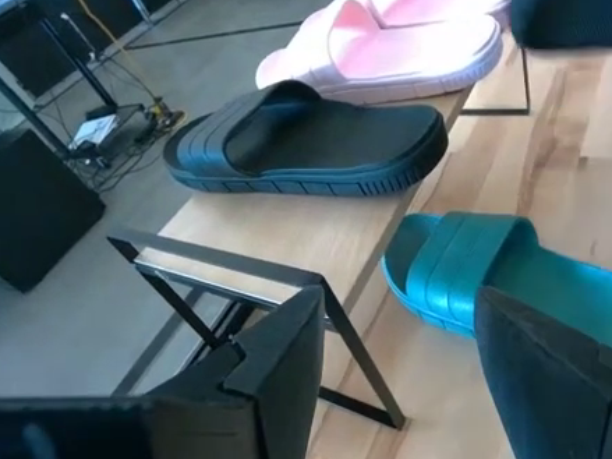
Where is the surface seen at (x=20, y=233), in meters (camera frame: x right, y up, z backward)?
(-1.349, -0.020, -2.310)

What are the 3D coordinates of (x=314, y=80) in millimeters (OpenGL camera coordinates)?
(8, 129, -391)

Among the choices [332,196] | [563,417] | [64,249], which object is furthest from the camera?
[64,249]

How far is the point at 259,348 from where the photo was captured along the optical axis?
74 mm

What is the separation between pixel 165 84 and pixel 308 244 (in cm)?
377.2

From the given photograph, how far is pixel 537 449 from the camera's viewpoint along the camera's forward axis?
2.86 inches

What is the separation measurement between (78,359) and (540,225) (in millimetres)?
1999

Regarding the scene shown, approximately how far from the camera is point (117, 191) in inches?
110.57

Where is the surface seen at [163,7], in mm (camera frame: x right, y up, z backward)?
(-1507, 2377, -5006)

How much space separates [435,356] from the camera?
0.35 metres

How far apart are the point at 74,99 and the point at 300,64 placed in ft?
13.34

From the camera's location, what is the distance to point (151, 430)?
37mm

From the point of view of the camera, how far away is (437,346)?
359 millimetres

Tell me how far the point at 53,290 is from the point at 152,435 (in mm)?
2654

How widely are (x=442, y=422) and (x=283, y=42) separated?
3.30 meters

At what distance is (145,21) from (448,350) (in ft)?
17.64

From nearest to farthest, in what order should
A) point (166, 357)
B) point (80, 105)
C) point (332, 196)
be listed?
point (332, 196), point (166, 357), point (80, 105)

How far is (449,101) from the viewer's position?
1.099ft

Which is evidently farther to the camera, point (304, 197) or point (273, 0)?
point (273, 0)

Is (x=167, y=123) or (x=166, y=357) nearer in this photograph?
(x=166, y=357)

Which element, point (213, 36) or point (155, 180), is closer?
point (155, 180)

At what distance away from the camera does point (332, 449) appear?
1.146ft

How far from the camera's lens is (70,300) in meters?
2.25
